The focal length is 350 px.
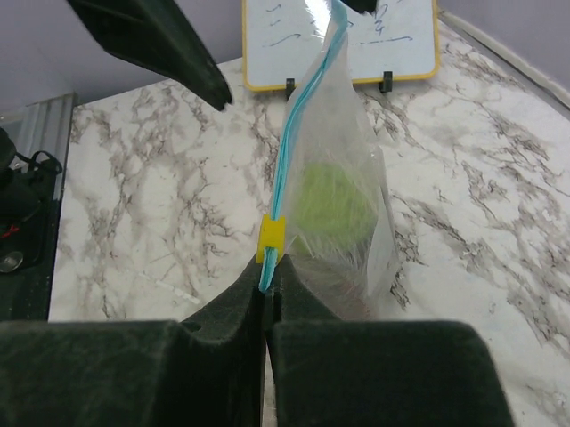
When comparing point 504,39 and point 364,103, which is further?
point 504,39

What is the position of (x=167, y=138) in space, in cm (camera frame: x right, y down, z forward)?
(-18.9, -12.3, 55.7)

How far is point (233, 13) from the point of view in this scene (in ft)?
2.079

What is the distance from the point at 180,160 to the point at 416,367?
1.732 feet

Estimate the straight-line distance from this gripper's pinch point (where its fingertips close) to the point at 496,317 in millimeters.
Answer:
290

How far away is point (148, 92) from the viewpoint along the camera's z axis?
641mm

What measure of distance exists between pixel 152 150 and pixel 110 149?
0.076m

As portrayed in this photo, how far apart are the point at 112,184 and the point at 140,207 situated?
2.90 inches

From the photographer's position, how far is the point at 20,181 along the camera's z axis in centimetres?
47.0

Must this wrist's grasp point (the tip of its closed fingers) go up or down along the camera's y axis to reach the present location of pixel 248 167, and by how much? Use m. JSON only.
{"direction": "up", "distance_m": 0.085}

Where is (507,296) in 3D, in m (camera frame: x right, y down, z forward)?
(0.218, 0.081, 0.344)

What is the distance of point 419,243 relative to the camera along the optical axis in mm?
390

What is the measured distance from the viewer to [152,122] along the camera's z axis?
0.588m

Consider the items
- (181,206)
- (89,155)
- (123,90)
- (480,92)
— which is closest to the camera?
(181,206)

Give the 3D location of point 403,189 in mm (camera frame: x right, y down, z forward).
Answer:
(146, -33, 437)

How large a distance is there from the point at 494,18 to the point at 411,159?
0.348 metres

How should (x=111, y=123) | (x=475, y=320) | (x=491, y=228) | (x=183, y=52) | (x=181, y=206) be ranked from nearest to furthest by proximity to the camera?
(x=183, y=52), (x=475, y=320), (x=491, y=228), (x=181, y=206), (x=111, y=123)

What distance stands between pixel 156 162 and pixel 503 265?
0.474 metres

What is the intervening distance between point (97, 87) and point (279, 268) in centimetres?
71.7

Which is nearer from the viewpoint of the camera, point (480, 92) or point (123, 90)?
point (480, 92)

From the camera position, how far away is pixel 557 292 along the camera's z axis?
1.113 feet

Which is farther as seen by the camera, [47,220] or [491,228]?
[47,220]

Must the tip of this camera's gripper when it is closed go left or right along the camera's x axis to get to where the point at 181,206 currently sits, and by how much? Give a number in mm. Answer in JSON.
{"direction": "left", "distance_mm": 135}

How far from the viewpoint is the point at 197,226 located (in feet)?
1.467

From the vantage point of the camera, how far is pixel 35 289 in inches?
16.70

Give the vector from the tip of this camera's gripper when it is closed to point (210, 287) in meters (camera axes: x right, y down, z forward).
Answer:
(-0.079, 0.063, 0.244)

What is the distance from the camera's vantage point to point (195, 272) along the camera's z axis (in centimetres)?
40.8
